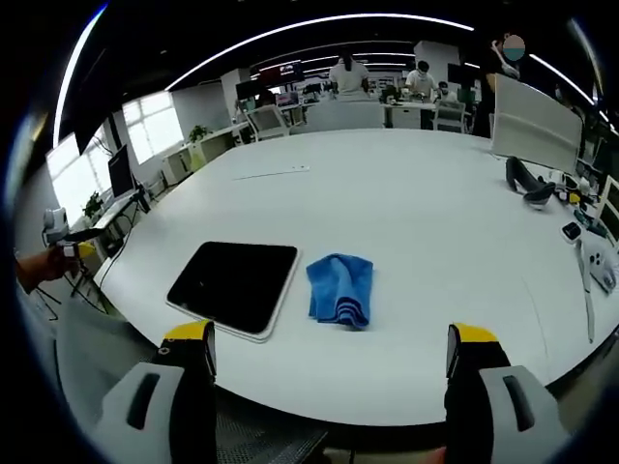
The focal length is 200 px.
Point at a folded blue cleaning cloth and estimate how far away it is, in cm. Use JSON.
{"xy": [341, 291], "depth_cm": 22.0}
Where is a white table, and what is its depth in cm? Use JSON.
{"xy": [406, 203], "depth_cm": 38.2}
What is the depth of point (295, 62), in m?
2.15
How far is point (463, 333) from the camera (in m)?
0.08
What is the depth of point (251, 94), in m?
2.43
